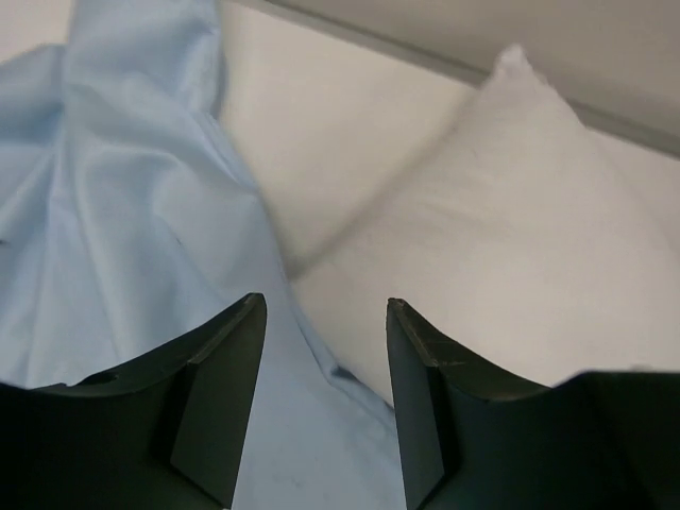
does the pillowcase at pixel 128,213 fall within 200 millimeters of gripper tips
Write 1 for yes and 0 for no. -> 0
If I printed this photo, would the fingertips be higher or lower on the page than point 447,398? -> higher
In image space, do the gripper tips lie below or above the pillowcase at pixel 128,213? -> below
